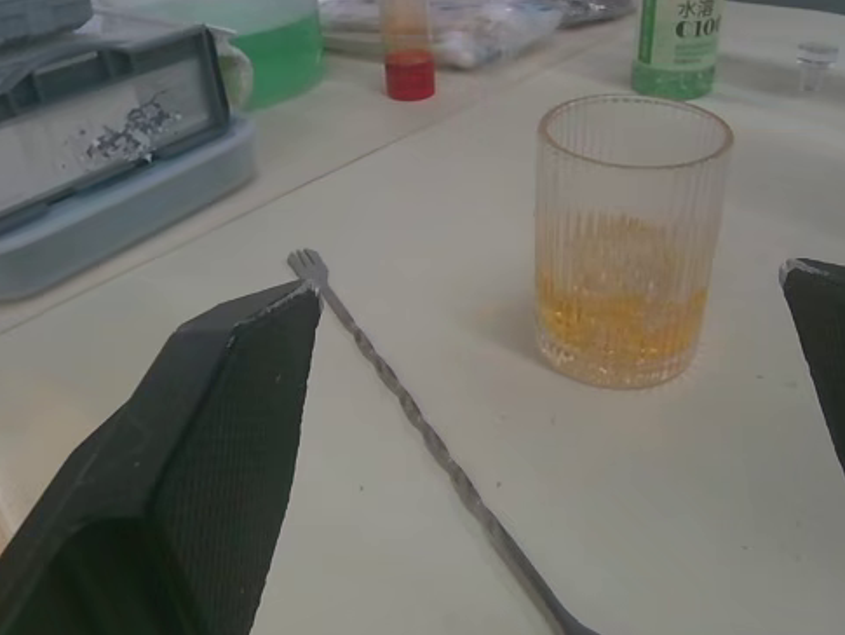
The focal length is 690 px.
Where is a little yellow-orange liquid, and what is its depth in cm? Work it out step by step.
Location: (619, 299)
Endpoints: (537, 301), (704, 301)
Size in pixels = 704 − 537 = 167 px
Actual size ≈ 6.3 cm
Depth = focal length × actual size ÷ size in pixels = 690 × 6.3 ÷ 167 = 26.0 cm
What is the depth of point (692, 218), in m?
0.23
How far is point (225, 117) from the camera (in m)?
0.39
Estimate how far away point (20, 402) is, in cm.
25.9
